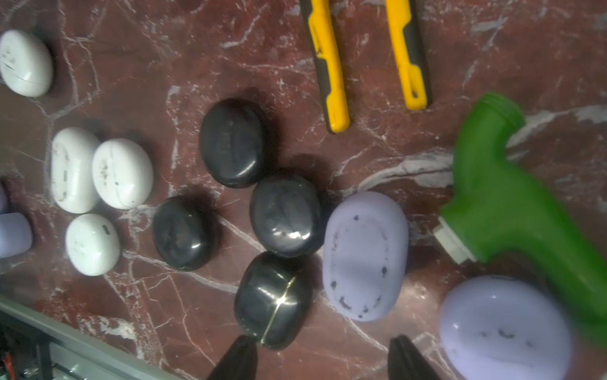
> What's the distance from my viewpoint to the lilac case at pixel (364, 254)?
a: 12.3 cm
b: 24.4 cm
a
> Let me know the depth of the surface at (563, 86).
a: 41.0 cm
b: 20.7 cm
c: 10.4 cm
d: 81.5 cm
c
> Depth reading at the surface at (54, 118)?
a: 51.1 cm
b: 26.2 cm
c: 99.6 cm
b
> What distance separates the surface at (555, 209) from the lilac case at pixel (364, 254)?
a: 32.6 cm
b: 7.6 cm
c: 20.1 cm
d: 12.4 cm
b
